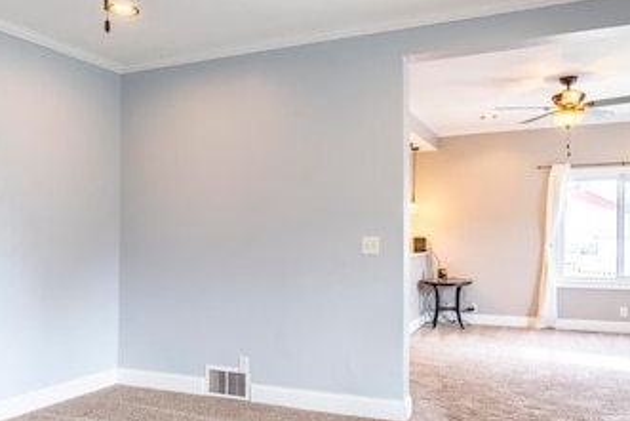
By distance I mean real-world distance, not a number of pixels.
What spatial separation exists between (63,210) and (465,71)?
343cm

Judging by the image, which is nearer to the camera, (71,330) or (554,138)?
(71,330)

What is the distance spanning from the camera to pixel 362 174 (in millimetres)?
3501

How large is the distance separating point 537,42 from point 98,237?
344 centimetres

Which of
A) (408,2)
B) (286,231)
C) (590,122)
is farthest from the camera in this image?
(590,122)

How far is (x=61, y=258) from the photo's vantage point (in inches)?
151

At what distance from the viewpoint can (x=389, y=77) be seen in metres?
3.43

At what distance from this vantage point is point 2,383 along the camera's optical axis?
11.2 ft

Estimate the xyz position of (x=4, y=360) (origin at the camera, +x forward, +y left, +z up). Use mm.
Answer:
(3432, 2020, -985)

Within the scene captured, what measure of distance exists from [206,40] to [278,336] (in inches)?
85.4

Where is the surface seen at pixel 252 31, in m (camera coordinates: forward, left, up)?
(3.60, 0.42, 1.22)

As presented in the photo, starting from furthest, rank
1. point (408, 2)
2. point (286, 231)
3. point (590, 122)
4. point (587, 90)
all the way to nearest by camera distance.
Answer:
point (590, 122) → point (587, 90) → point (286, 231) → point (408, 2)

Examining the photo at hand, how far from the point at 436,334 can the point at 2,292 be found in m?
4.66

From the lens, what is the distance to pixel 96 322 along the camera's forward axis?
4095mm

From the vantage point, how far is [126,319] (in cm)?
425

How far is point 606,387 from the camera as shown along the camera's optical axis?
4.06m

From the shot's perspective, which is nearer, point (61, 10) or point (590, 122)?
point (61, 10)

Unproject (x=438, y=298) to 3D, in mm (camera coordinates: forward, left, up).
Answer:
(7048, -1696, -1200)

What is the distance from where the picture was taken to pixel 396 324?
11.0ft

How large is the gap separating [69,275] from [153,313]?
26.9 inches

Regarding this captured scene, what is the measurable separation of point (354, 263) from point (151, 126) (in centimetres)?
202

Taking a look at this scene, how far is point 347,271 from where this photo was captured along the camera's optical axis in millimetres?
3534

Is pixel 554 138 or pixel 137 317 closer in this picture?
pixel 137 317
